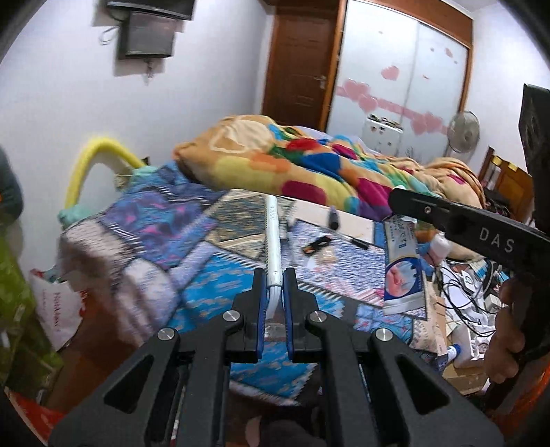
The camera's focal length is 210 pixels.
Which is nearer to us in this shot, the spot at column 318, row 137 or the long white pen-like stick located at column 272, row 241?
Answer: The long white pen-like stick located at column 272, row 241
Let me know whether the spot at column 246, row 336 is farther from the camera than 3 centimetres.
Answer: Yes
